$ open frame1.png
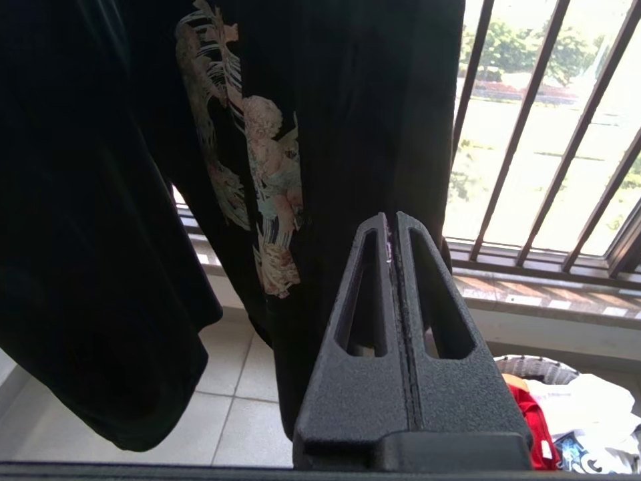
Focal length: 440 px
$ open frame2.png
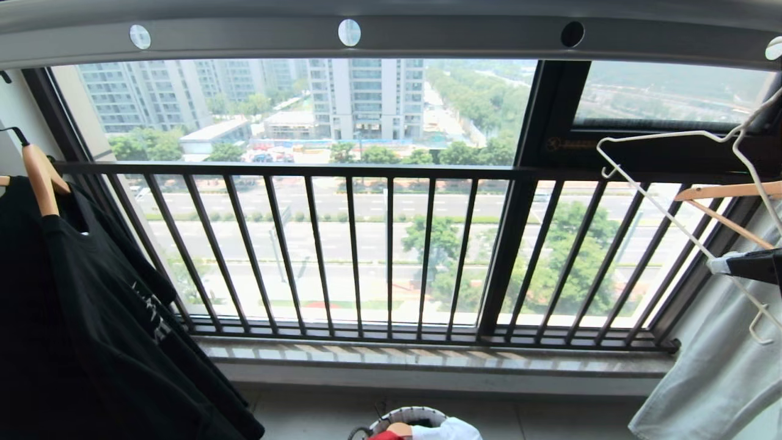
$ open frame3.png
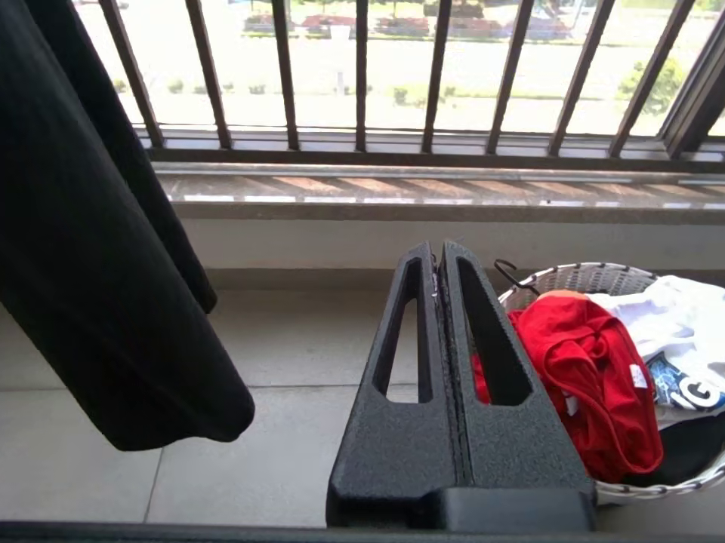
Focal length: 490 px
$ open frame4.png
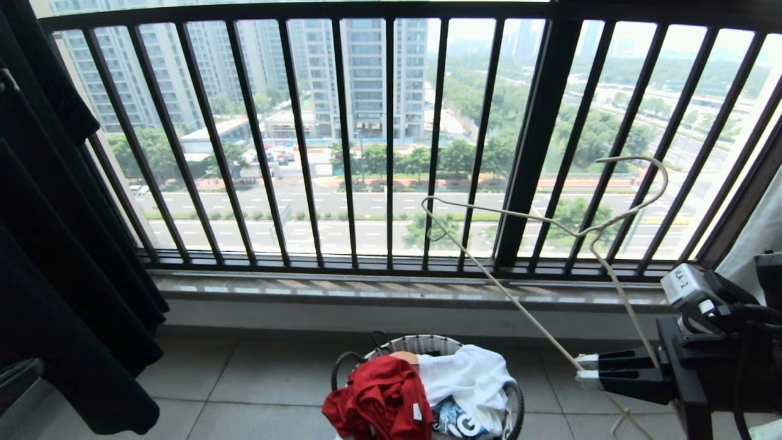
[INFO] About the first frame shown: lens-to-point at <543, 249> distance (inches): 45.4
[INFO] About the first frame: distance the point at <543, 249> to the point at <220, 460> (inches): 40.1
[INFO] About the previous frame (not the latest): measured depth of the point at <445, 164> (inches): 37.6
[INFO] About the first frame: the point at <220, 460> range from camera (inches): 43.6
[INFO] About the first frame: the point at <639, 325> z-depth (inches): 42.7
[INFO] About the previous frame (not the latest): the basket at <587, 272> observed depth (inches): 30.1
